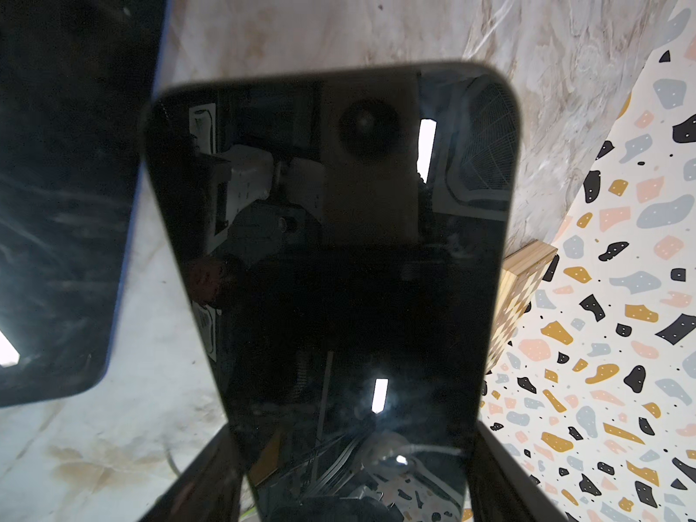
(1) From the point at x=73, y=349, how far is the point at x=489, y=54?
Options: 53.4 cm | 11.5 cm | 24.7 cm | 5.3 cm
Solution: 24.7 cm
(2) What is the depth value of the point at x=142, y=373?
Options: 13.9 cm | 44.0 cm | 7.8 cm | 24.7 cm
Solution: 13.9 cm
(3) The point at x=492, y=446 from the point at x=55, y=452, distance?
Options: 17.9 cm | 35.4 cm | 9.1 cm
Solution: 17.9 cm
